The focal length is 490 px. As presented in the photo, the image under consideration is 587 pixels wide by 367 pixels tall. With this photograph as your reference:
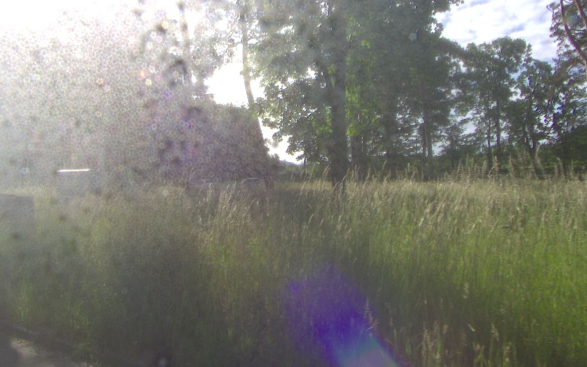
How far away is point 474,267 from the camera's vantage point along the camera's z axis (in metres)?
3.73

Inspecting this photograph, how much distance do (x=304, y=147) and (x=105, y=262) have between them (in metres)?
17.2

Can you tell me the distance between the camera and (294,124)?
730 inches

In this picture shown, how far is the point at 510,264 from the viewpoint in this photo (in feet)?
11.2

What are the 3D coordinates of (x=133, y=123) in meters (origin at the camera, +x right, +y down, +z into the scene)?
(-7.85, -2.81, 23.12)

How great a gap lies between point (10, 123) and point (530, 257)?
50.3 m

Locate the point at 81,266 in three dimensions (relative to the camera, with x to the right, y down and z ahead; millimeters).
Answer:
(-2235, 841, 4918)

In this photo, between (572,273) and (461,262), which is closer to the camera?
(572,273)

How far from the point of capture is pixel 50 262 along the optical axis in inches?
202

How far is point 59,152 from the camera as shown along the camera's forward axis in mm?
49452

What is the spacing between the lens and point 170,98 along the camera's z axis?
25510 mm

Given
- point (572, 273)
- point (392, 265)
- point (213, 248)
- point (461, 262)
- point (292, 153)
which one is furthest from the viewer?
point (292, 153)

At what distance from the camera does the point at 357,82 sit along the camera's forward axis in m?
19.4

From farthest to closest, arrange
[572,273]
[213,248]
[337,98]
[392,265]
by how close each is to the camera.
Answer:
1. [337,98]
2. [213,248]
3. [392,265]
4. [572,273]

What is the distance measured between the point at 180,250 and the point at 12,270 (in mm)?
2180

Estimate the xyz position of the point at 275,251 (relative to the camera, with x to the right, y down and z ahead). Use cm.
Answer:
(-16, 57, 423)

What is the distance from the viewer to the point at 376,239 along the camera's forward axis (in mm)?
4569

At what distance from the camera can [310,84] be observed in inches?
829

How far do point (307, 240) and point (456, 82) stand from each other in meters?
44.0

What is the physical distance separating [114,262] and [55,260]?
53.4 inches

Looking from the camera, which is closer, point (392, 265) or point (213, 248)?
point (392, 265)

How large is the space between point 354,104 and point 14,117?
38.1 metres
